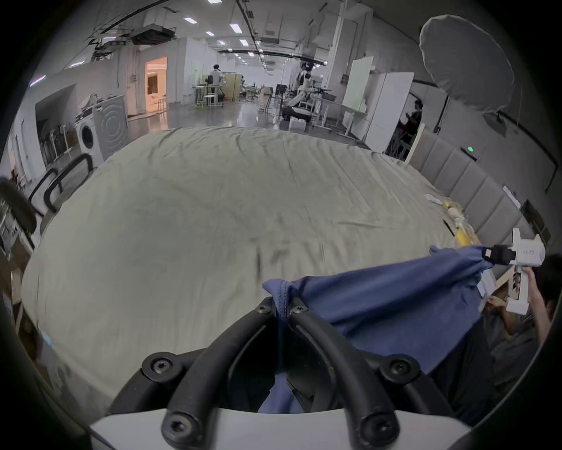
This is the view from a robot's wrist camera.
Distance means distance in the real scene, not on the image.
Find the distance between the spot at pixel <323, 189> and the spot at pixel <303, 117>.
369.8 centimeters
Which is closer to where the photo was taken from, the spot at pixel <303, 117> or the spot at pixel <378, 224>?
the spot at pixel <378, 224>
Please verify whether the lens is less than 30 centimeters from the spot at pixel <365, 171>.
no
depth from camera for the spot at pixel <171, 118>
307.5 centimeters
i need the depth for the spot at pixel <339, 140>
296.4 centimeters
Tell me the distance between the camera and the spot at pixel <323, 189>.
45.6 centimeters
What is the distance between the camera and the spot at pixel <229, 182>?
40.3 centimeters
